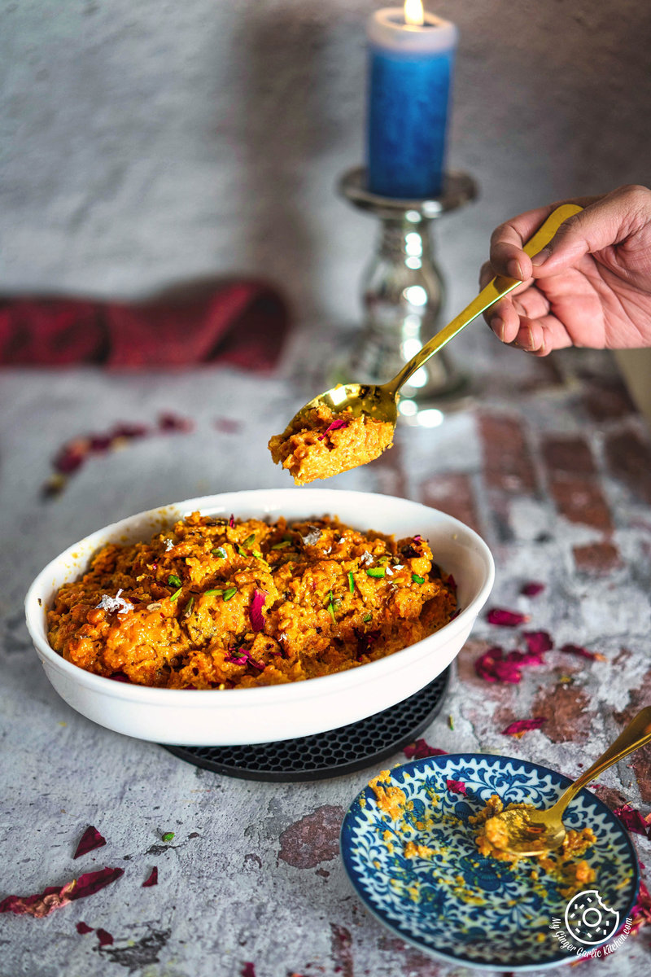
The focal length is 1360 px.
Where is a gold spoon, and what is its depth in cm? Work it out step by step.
Pixel: (390, 391)
Edges: (287, 429), (580, 209)
Apparent span = sqrt((580 - 287)^2 + (429 - 209)^2) = 366 px
Physical span ≈ 19.2 cm
Depth = focal length * physical span / apparent span = 1360 * 19.2 / 366 = 71.3 cm
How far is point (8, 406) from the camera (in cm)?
102.5
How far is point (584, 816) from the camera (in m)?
0.591
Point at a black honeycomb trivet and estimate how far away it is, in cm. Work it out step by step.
Pixel: (325, 744)
Edges: (171, 752), (439, 711)
Apparent span = sqrt((439 - 171)^2 + (752 - 711)^2) = 271 px
Physical span ≈ 12.9 cm
Depth = focal length * physical span / apparent span = 1360 * 12.9 / 271 = 64.7 cm
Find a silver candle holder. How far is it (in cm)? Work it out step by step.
Pixel: (405, 294)
Edges: (403, 200), (407, 419)
Apparent span = sqrt((407 - 403)^2 + (419 - 200)^2) = 219 px
Physical span ≈ 15.9 cm
Depth = focal length * physical span / apparent span = 1360 * 15.9 / 219 = 98.7 cm
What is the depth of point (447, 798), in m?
0.610
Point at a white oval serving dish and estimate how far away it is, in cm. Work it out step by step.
Pixel: (272, 699)
Edges: (49, 676), (490, 578)
Apparent span = sqrt((490 - 49)^2 + (676 - 578)^2) = 452 px
Physical span ≈ 20.2 cm
Depth = focal length * physical span / apparent span = 1360 * 20.2 / 452 = 60.8 cm
